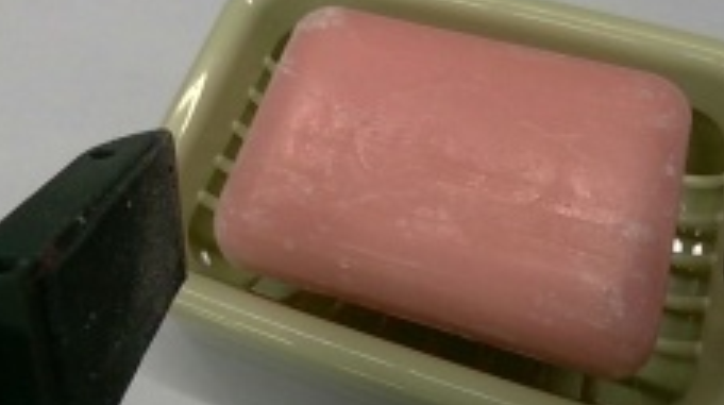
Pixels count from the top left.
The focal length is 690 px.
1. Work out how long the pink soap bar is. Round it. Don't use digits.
three inches
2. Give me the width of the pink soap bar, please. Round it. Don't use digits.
two inches
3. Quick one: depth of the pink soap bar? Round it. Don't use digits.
five inches
